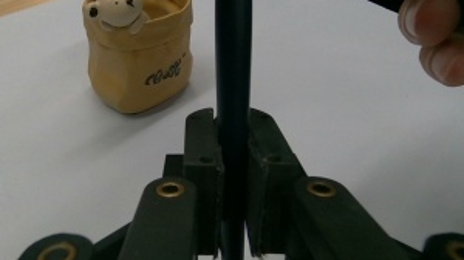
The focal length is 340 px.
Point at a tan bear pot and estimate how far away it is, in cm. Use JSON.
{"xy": [139, 41], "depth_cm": 21.9}
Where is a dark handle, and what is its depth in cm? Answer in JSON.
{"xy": [232, 48], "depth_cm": 7.4}
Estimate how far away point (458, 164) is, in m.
0.237
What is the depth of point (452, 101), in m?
0.281
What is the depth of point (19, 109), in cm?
26.5
